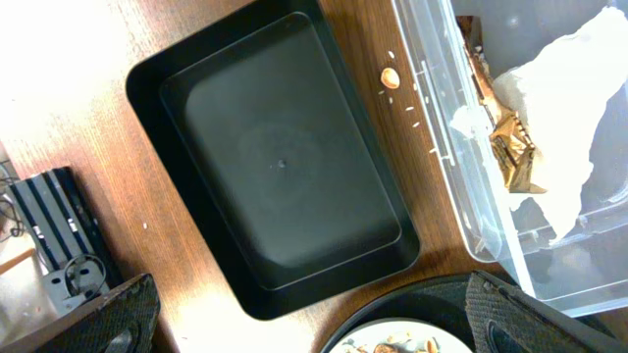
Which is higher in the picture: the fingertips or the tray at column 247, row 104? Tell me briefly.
The tray at column 247, row 104 is higher in the picture.
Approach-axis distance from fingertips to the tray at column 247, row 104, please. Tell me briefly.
24.4cm from the fingertips.
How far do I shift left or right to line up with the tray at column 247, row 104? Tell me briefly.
About 6.6cm left.
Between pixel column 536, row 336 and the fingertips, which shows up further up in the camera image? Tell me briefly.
The fingertips are further up in the camera image.
